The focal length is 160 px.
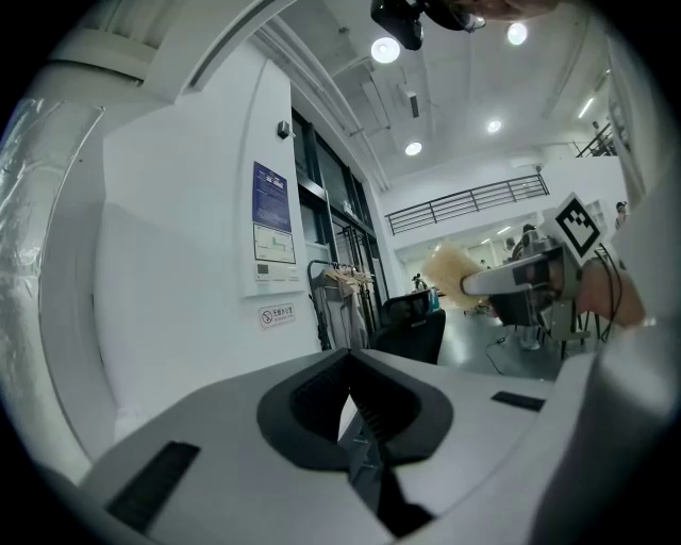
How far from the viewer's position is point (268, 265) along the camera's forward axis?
83.5cm

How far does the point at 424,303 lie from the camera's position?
32.27 inches

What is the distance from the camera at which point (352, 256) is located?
9.759 ft

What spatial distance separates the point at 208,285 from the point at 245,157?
0.820 m

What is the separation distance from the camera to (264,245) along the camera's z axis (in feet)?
2.747

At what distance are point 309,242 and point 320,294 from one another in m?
0.853

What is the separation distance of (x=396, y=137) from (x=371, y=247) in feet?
12.148

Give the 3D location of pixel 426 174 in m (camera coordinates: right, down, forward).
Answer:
(3.234, -3.825, 5.167)

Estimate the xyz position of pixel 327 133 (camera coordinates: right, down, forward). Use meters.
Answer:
(-0.328, -3.169, 2.944)

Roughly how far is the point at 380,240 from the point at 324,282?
3879mm

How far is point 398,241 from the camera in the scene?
545.2 centimetres

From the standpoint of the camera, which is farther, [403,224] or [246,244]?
[403,224]

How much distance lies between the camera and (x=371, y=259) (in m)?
3.685

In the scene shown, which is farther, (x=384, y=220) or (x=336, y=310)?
(x=384, y=220)

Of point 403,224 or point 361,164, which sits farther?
point 403,224

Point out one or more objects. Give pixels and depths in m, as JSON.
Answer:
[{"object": "sponge", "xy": [459, 278], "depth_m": 0.169}]

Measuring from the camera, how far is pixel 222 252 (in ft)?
2.141

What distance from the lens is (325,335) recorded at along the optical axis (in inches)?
42.93
